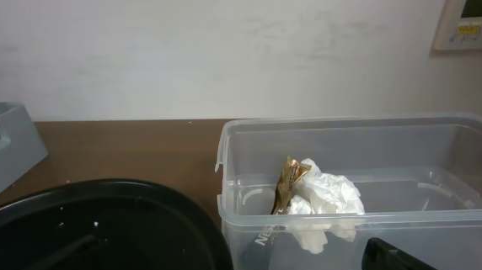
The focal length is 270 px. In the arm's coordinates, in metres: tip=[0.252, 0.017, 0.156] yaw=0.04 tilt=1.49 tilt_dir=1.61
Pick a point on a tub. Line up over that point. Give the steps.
Tub: at (242, 168)
Going straight down, the gripper lands: below the picture
Error right in the picture ≈ 0.007 m
Error up in the picture ≈ 0.254 m
Picture right, in the arm's axes = (cos(yaw), sin(yaw)) = (cos(0.04), sin(0.04)) = (0.999, 0.040)
Picture up, in the arm's axes = (-sin(yaw), cos(yaw)) = (-0.040, 0.999)
Move = error right × picture right + error up × picture up = 0.007 × (0.999, 0.040) + 0.254 × (-0.040, 0.999) = (-0.003, 0.254) m
Goal = tip + move = (0.252, 0.017) + (-0.003, 0.254) = (0.249, 0.271) m
Distance to move = √((-0.003)² + 0.254²) = 0.254 m
Lined up to begin with (within 0.02 m)? 0.254 ≥ 0.02, so no
